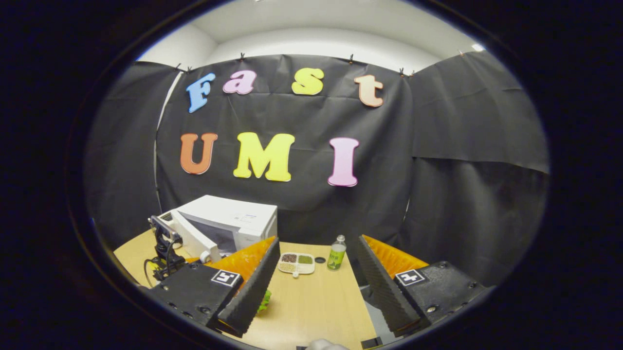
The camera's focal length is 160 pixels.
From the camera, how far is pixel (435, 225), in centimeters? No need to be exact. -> 59 centimeters.
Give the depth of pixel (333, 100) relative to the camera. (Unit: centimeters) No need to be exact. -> It's 81 centimeters away.
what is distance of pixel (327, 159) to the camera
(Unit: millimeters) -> Its depth is about 847 millimeters.
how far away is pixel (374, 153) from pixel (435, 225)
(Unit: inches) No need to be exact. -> That's roughly 23 inches.
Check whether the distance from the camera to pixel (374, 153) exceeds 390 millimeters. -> yes
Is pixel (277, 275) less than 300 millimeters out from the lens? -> no
